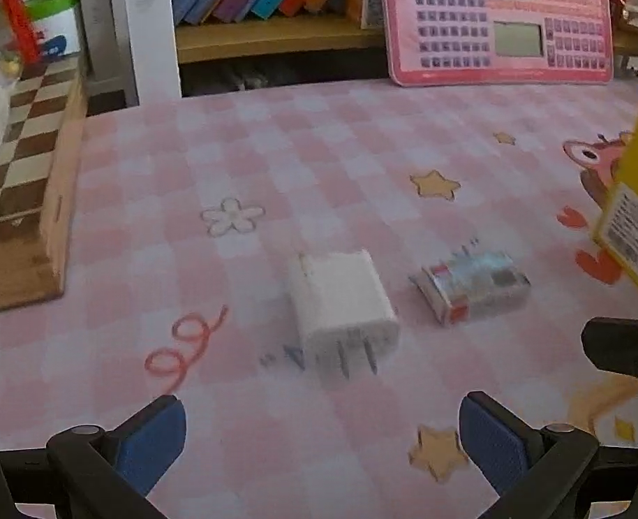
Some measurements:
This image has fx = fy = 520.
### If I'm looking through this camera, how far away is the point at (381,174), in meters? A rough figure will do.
0.37 m

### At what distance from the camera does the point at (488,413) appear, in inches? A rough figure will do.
5 in

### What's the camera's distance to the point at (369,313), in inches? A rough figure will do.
9 in

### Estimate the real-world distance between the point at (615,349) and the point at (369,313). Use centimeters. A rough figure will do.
11 cm

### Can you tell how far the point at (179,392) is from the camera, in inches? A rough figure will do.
9 in

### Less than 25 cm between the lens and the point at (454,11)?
no

